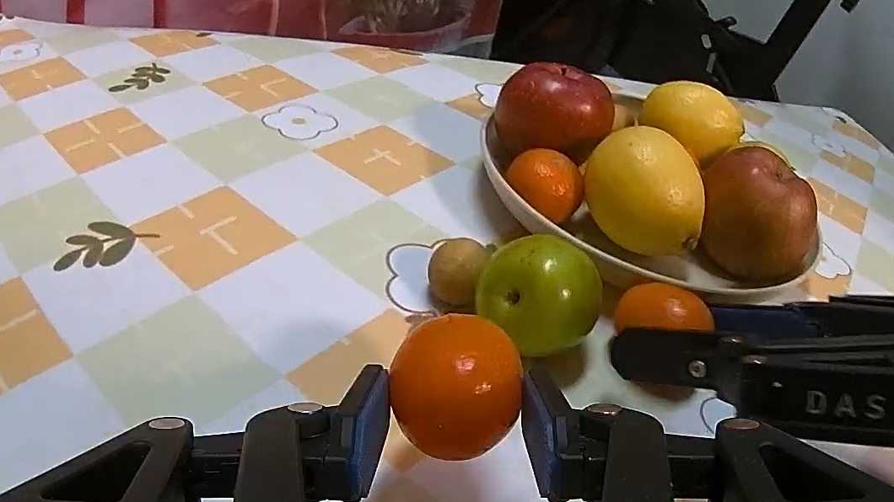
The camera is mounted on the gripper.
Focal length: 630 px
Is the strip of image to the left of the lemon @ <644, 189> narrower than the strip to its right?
no
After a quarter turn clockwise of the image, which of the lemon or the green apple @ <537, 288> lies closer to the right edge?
the lemon
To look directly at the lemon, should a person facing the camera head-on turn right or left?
left
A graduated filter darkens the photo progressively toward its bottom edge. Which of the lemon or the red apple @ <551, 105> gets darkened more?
the lemon
